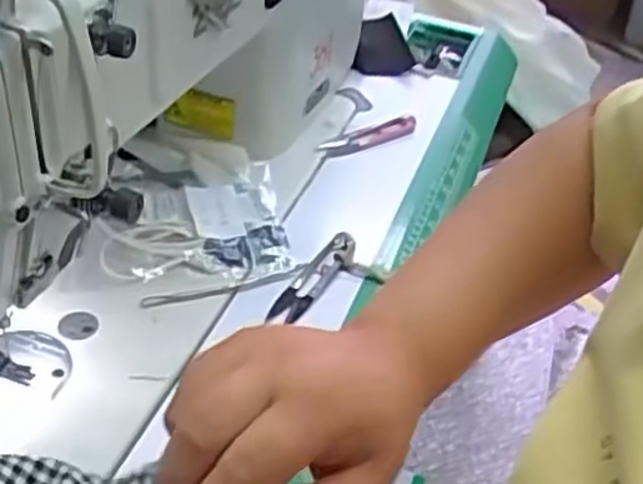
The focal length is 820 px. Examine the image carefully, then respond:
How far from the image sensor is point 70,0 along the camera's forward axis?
336 millimetres

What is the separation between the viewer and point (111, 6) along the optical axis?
38.2cm

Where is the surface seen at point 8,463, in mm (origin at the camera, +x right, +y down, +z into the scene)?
(-132, 93, 337)

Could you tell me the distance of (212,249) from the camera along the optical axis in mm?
561

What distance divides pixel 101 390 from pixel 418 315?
20.6cm

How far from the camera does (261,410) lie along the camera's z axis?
28.9 cm

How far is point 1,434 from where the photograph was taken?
44.6cm

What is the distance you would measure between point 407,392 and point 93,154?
0.632 feet

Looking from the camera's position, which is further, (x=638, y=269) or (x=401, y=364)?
(x=401, y=364)

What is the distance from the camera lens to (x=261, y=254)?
1.867 ft

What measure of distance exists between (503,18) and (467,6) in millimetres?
67

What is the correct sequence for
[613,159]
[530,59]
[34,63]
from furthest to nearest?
[530,59] > [613,159] > [34,63]

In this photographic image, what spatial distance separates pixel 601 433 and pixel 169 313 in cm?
30.2

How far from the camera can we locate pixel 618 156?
392mm

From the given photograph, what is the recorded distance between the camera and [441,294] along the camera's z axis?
0.380m

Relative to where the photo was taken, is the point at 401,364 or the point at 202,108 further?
the point at 202,108

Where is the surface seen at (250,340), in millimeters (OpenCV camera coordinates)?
(-28, 39, 318)

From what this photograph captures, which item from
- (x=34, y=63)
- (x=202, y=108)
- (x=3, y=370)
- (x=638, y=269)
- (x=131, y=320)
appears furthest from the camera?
(x=202, y=108)

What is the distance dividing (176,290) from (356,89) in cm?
34.4

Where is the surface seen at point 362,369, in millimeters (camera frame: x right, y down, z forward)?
(16, 51, 326)

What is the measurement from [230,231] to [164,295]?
0.243 feet

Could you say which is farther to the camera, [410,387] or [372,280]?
[372,280]

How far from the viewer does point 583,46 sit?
1380 mm
